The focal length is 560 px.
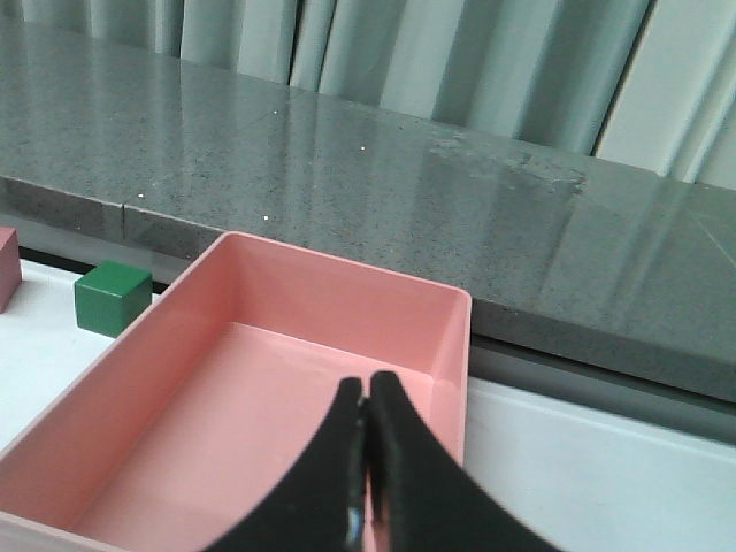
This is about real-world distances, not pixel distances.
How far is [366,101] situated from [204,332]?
76.3 centimetres

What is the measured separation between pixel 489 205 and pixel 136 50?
795 millimetres

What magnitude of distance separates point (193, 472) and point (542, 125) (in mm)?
933

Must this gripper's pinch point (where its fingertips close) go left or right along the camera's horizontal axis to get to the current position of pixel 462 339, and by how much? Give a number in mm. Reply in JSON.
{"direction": "right", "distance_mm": 79}

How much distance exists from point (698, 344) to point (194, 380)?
46.5 centimetres

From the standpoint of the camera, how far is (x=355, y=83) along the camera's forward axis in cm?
113.4

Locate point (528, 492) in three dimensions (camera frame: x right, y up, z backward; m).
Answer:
(0.135, -0.188, -0.467)

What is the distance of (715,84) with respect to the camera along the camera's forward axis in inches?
38.64

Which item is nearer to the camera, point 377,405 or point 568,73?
point 377,405

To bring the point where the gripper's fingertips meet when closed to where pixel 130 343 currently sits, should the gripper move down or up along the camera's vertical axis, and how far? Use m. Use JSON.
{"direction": "down", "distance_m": 0.023}

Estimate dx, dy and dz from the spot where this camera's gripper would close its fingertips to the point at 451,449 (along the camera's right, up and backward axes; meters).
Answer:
(0.055, -0.091, -0.259)

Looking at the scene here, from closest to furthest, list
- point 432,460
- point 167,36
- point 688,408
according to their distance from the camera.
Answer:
point 432,460 < point 688,408 < point 167,36

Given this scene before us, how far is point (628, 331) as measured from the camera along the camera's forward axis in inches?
20.95

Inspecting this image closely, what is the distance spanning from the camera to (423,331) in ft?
1.785

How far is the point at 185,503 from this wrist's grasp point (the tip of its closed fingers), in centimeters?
33.2

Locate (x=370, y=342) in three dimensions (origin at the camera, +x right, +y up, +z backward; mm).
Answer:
(7, -78, -559)

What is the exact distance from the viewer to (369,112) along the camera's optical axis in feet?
3.499

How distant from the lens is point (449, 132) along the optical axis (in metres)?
1.044

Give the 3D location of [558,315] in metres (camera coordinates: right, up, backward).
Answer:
(0.182, -0.050, -0.534)

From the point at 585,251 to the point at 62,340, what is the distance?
0.571m

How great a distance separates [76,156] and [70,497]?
16.12 inches

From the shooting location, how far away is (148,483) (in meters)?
0.401

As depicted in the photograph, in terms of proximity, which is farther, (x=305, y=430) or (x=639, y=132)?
(x=639, y=132)

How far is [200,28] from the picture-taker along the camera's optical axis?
112.9 cm

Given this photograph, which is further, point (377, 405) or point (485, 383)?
point (485, 383)

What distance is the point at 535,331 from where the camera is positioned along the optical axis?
0.538m

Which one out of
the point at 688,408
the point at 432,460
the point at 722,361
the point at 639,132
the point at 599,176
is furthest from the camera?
the point at 639,132
